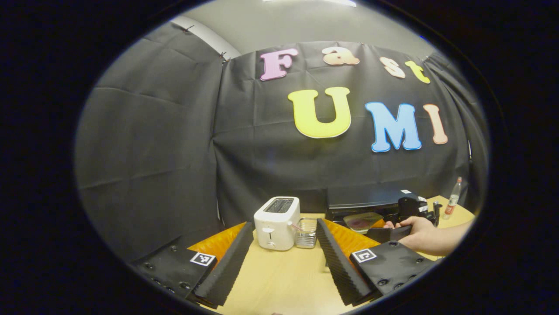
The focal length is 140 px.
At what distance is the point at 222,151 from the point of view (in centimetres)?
80.7

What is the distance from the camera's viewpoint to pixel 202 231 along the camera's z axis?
1.910ft

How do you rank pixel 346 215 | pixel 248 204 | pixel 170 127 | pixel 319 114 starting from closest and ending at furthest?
1. pixel 346 215
2. pixel 170 127
3. pixel 319 114
4. pixel 248 204

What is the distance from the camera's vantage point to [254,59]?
828 mm

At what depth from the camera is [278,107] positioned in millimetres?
758

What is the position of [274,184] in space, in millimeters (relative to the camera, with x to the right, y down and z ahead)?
(-26, 154, 772)

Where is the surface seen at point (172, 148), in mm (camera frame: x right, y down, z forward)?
(-511, -68, 523)

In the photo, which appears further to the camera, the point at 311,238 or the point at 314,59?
the point at 314,59

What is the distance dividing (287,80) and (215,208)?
997 mm

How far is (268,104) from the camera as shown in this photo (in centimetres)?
77.6

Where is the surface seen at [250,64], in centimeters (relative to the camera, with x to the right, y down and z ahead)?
(-22.9, -85.5, 83.3)

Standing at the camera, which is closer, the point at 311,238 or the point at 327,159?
the point at 311,238

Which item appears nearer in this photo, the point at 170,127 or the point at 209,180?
the point at 170,127

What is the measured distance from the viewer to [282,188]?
30.02 inches

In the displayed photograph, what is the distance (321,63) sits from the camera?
27.55 inches

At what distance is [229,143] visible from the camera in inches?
31.23

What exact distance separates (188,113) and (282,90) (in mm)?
579

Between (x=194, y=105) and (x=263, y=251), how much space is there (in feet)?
2.987

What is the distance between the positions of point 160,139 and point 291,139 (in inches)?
26.21

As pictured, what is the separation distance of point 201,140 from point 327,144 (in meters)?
0.691

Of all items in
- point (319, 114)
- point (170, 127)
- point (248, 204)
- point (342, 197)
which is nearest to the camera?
point (342, 197)

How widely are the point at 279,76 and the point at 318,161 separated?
0.672 m

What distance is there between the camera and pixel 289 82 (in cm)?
75.4
